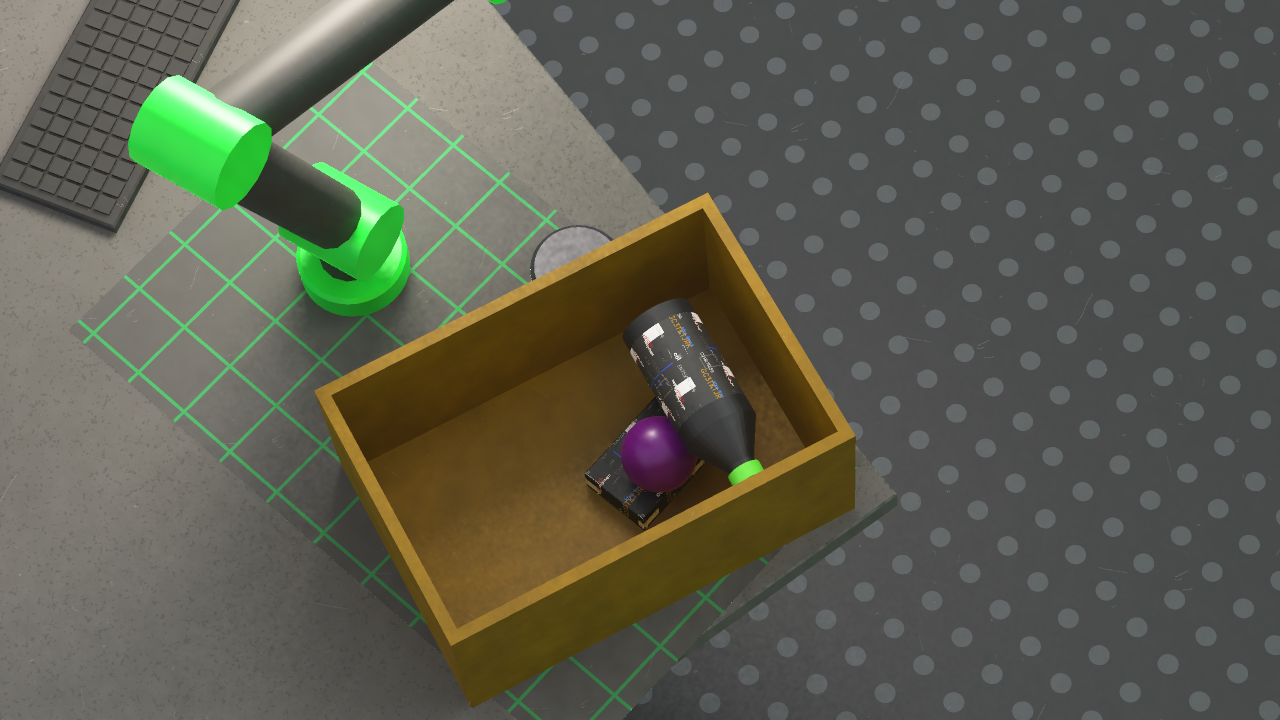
What's the depth of point <1121, 70> in this frame? Tell me briefly. Answer: About 4.05m from the camera.
What's the depth of the ball at <656, 456> in this frame? Tell me briefly. Answer: About 2.91m from the camera.
What's the depth of the bottle at <695, 387> in this frame? Tell me briefly. Answer: About 2.88m from the camera.
What's the depth of point <510, 553> in this frame? Tell me briefly. Answer: About 2.98m from the camera.
